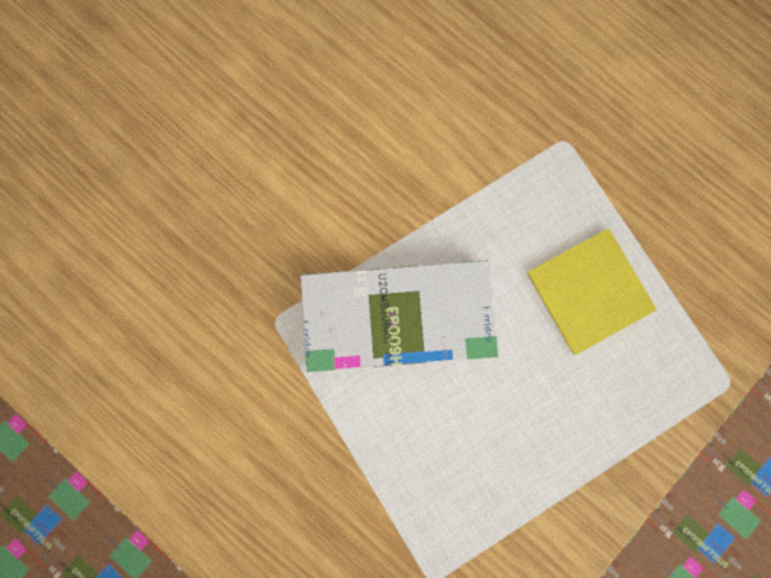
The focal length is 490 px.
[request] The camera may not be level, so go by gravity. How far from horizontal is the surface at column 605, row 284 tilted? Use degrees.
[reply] 0 degrees
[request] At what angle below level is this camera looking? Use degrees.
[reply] 85 degrees
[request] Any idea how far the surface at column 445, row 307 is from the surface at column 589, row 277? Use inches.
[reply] 6 inches
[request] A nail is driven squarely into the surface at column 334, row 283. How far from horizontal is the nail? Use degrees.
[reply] 90 degrees
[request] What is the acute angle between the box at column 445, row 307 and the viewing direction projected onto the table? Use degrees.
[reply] 85 degrees
